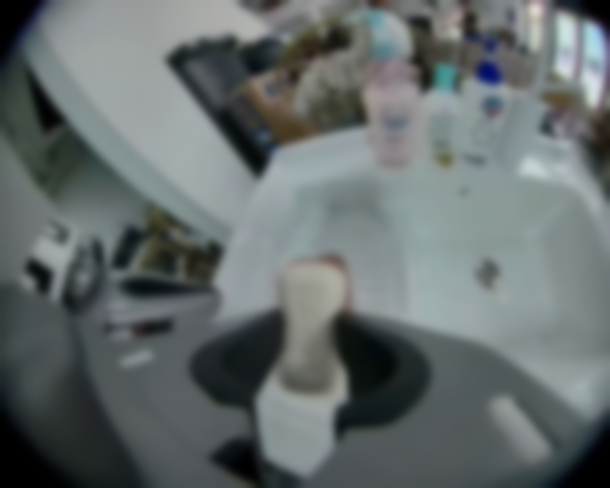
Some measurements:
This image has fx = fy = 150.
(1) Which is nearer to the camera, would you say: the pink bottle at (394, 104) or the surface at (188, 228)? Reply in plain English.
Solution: The pink bottle at (394, 104) is closest.
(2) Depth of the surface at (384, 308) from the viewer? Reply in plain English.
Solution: Looks like 16.2 cm.
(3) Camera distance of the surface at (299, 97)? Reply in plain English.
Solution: Estimated at 45.3 cm.
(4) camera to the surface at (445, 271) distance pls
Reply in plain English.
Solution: 22.6 cm from the camera.
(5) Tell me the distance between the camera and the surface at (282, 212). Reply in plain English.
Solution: Roughly 25.1 cm.
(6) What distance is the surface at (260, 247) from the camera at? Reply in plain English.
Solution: It's 22.4 cm away.
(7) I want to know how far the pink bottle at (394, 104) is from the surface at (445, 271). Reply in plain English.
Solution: 28.4 cm or so.
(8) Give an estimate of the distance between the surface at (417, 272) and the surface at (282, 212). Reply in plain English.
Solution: It comes to 25.3 cm.
